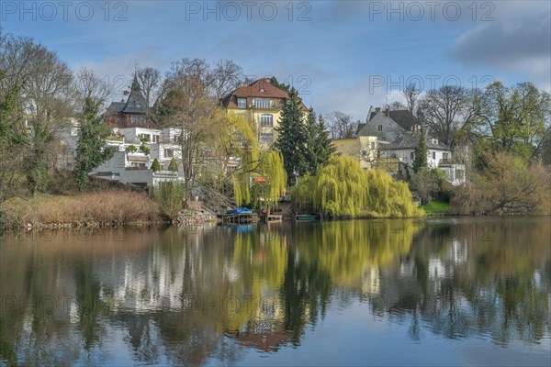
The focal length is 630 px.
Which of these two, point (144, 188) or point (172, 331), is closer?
point (172, 331)

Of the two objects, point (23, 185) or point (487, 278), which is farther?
point (23, 185)

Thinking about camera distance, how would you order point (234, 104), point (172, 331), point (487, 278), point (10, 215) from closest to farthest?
point (172, 331) < point (487, 278) < point (10, 215) < point (234, 104)

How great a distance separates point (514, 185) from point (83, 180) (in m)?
38.1

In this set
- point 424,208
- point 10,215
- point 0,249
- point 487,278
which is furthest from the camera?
point 424,208

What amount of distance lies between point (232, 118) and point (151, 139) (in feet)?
55.8

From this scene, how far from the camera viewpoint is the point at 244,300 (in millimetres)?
16891

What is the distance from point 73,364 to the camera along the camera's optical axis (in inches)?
449

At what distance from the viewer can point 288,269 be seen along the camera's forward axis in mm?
22531

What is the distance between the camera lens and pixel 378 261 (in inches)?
975

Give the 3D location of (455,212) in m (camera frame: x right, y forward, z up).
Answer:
(17.28, 60.72, -2.78)

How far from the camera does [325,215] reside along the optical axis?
5344cm

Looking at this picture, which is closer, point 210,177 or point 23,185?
point 23,185

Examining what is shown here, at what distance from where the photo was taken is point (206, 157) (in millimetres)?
49438

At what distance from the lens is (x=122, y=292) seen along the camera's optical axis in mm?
17984

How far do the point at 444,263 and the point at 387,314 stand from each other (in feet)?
31.3

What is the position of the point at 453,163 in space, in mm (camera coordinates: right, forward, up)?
(20773, 73750, 2308)

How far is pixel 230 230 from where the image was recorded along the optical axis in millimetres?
41656

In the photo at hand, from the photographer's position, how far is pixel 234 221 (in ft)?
167

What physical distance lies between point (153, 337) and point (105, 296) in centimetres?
472

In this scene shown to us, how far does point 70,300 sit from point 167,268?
20.2ft

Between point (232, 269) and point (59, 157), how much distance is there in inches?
1230

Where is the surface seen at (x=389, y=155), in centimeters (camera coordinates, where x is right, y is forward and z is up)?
(1401, 7731, 343)
